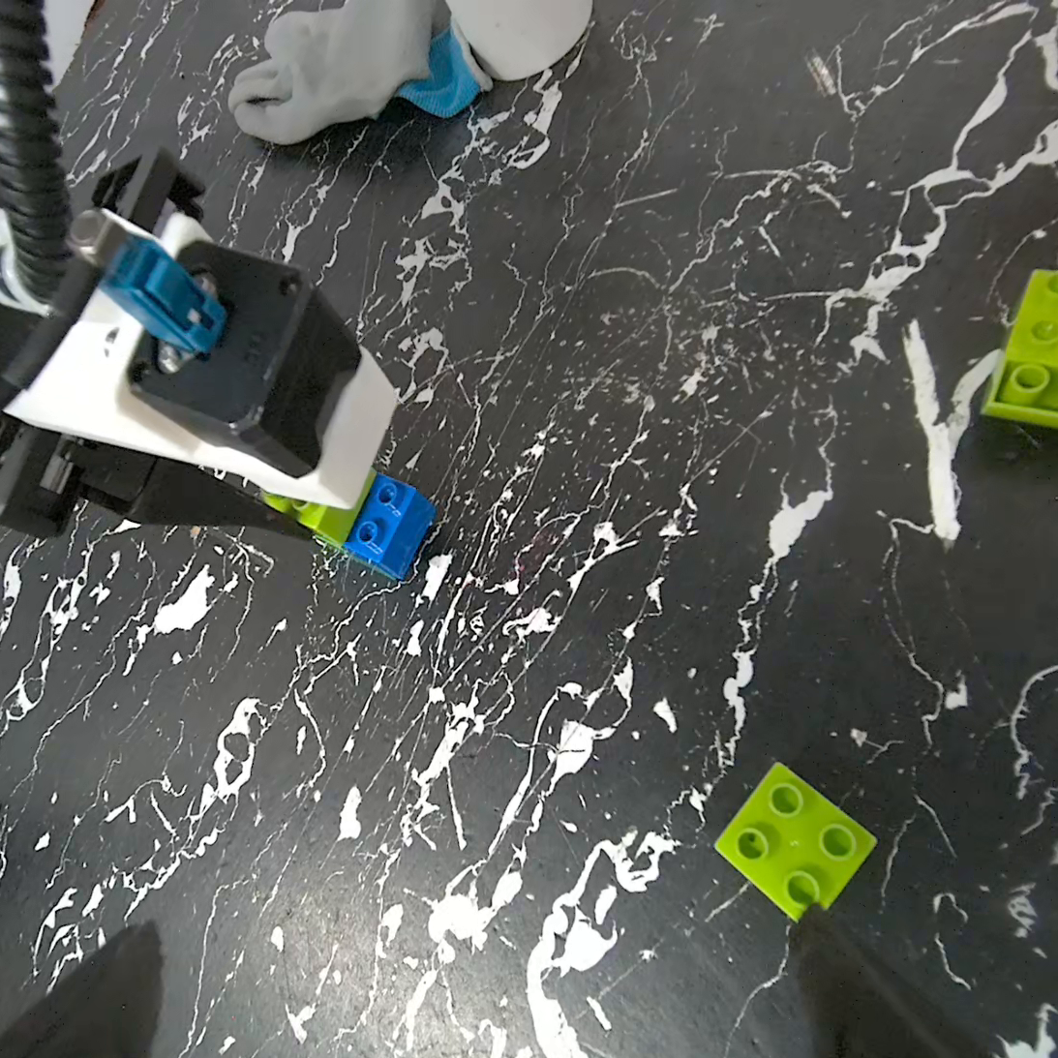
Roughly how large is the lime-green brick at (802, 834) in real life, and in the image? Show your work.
Physical span: about 3.1 cm
Edges: (760, 889), (829, 801)
Span in the image = sqrt((829 - 760)^2 + (889 - 801)^2) = 112 px
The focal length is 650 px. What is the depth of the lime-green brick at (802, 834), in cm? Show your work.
Depth = focal length * physical span / span in the image = 650 * 3.1 / 112 = 18.0 cm
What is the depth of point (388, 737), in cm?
27.5
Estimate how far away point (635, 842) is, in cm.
22.6
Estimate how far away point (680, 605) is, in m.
0.244
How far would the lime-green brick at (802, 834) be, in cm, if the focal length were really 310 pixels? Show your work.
Depth = focal length * physical span / span in the image = 310 * 3.1 / 112 = 8.6 cm
